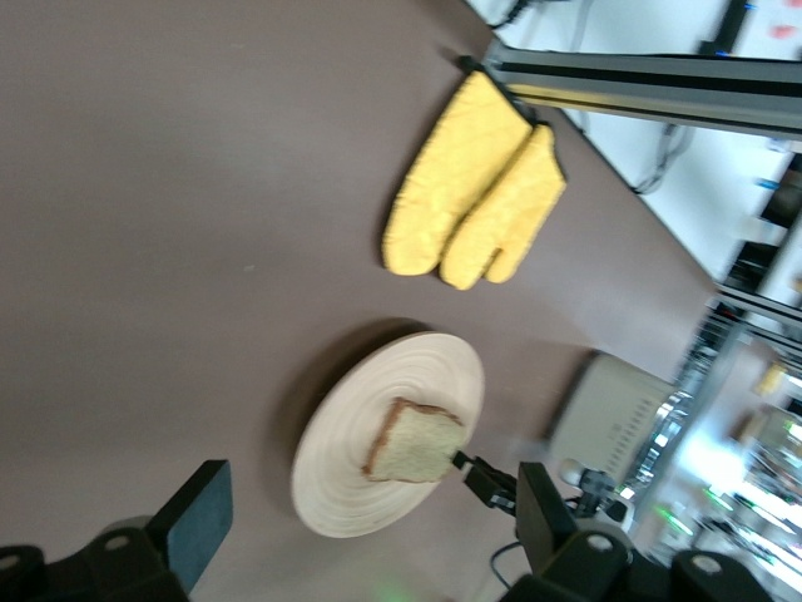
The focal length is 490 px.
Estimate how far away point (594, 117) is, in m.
0.70
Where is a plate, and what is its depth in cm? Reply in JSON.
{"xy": [432, 369], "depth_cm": 64.8}
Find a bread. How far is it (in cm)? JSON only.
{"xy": [419, 439], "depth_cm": 66.3}
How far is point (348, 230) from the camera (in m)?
0.50
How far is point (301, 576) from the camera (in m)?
0.68
